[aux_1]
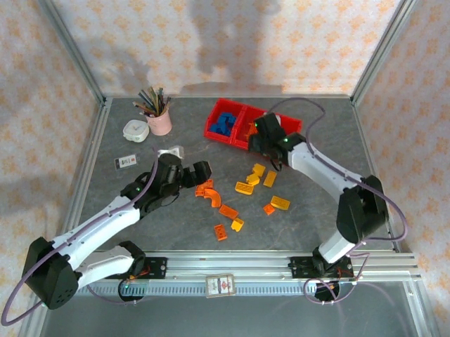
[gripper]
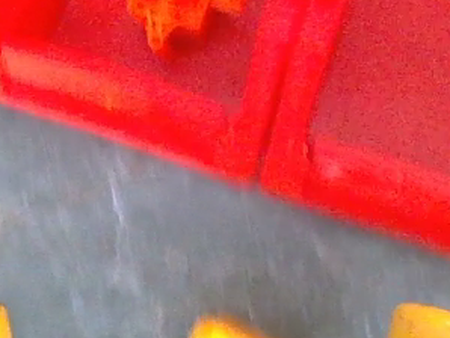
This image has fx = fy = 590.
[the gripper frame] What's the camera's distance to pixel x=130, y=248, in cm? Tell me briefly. Estimated at 25 centimeters.
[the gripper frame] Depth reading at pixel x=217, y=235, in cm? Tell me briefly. Its depth is about 25 centimeters.
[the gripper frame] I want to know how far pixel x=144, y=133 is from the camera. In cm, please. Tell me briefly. Its depth is about 22 centimeters.
